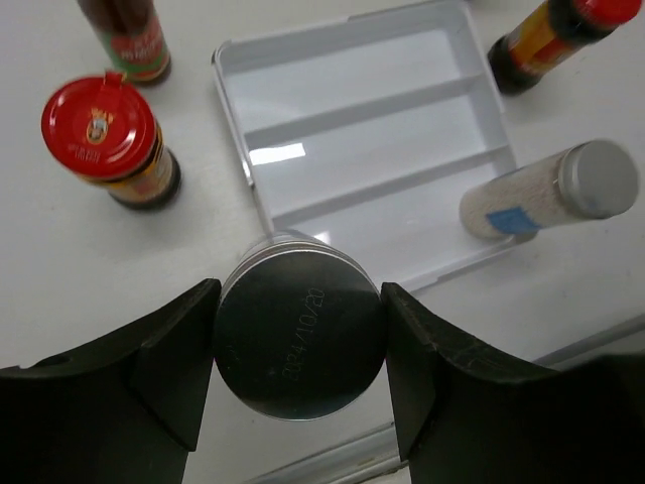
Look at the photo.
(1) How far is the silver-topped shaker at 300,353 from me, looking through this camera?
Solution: The distance from the camera to the silver-topped shaker at 300,353 is 124 millimetres.
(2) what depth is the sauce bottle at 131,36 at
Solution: In this image, the depth of the sauce bottle at 131,36 is roughly 305 millimetres.
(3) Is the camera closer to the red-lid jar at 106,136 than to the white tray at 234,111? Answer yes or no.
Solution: yes
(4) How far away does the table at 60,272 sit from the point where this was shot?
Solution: From the viewpoint of this photo, the table at 60,272 is 353 millimetres away.
